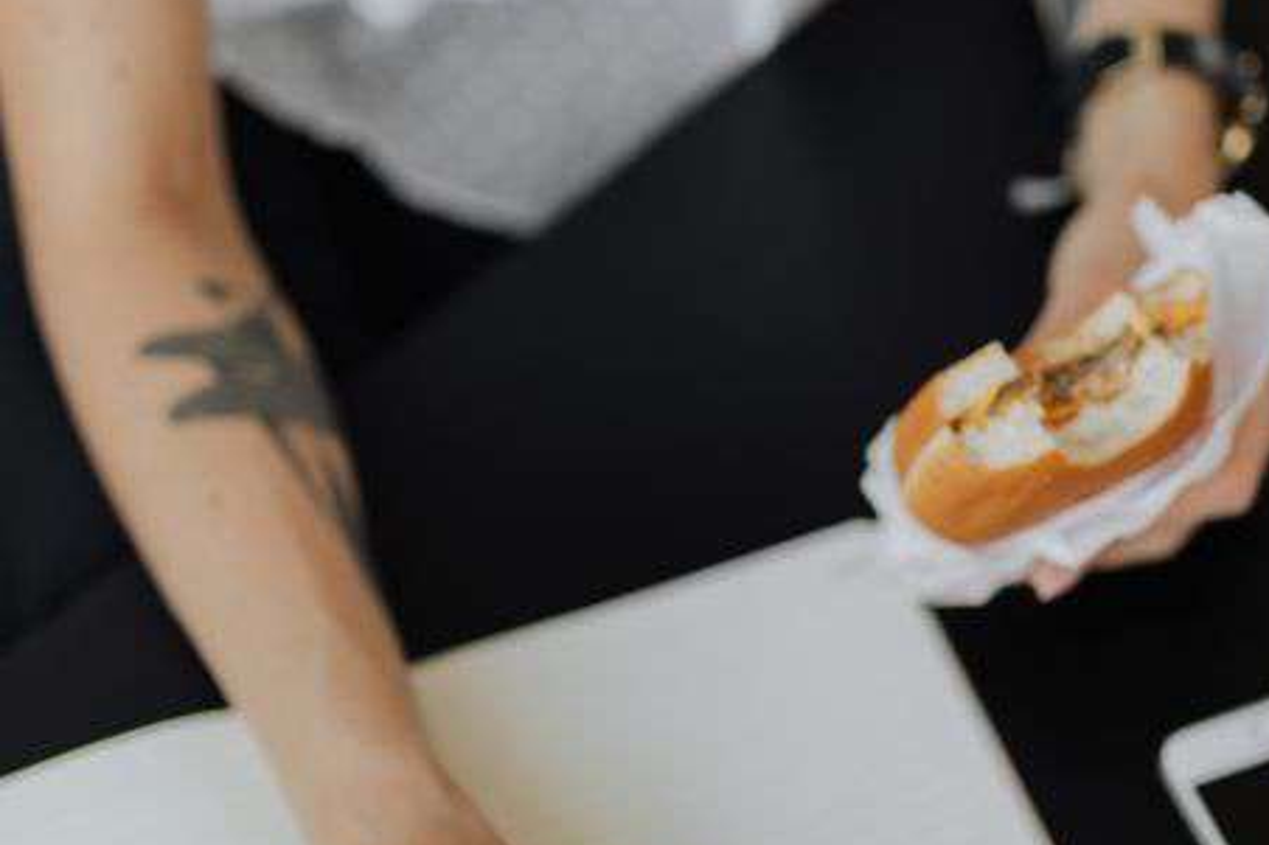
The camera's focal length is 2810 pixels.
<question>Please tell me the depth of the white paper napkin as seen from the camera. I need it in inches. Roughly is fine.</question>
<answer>32 in</answer>
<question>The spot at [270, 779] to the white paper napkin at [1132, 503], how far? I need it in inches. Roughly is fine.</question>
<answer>10 in</answer>
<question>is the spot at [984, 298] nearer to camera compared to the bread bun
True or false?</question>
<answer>False</answer>
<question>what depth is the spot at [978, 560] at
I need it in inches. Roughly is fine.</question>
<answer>32 in</answer>
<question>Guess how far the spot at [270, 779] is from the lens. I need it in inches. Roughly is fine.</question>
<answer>33 in</answer>
